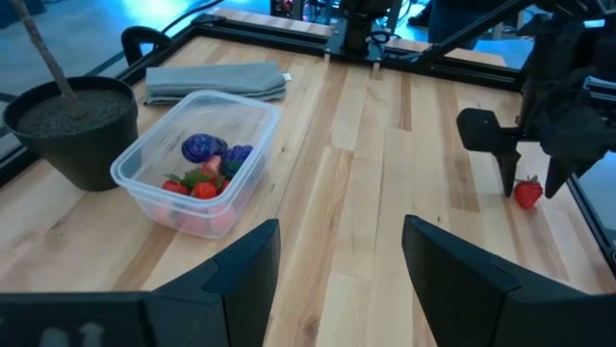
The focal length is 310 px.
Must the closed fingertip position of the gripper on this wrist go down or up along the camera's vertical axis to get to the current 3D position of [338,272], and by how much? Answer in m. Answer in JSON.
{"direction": "down", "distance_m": 0.083}

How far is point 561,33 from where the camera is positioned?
1.074 ft

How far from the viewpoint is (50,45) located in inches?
95.80

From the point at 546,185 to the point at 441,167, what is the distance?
0.134 metres

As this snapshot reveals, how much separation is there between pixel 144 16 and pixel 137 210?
3.373 meters

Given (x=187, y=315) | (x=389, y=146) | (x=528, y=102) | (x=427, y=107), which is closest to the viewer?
(x=187, y=315)

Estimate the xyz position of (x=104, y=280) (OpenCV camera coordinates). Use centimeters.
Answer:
(-20.3, 10.2, 30.3)

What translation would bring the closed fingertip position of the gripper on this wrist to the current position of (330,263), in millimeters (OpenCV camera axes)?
(11, 75, 229)

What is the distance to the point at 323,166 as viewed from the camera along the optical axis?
0.446 meters

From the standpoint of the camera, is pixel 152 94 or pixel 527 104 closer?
pixel 527 104

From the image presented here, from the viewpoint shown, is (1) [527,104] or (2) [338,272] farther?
(1) [527,104]

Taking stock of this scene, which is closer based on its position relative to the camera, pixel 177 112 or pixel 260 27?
pixel 177 112

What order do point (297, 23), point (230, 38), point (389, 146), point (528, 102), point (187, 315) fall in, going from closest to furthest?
point (187, 315) < point (528, 102) < point (389, 146) < point (230, 38) < point (297, 23)

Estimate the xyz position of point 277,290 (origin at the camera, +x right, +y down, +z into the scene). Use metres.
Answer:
(-0.034, 0.114, 0.312)

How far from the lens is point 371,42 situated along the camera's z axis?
680 millimetres

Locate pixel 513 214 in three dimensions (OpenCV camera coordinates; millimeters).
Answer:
(269, 50, 410)

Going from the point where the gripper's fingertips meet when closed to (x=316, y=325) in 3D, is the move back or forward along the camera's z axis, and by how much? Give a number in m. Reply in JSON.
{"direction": "forward", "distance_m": 0.182}

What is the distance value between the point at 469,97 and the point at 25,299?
703 millimetres

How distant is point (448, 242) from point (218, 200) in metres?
0.230

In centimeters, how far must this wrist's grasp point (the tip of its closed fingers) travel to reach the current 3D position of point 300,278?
23.2

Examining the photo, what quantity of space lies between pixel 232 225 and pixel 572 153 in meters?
0.379

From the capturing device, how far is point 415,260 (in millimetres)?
94

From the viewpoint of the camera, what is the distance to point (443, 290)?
0.078 metres

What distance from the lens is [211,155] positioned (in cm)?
38.5

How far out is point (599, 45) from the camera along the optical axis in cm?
30.5

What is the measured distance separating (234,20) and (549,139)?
0.697 m

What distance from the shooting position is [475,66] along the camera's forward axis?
0.688 meters
